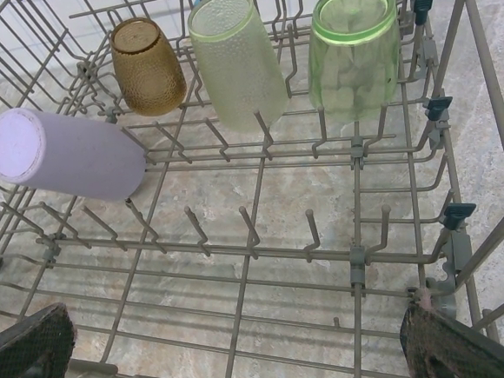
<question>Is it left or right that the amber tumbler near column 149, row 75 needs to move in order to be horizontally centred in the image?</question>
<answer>right</answer>
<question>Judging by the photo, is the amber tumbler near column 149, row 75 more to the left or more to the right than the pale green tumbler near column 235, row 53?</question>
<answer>left</answer>
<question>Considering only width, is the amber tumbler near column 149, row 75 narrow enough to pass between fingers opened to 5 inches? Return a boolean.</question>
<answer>true</answer>
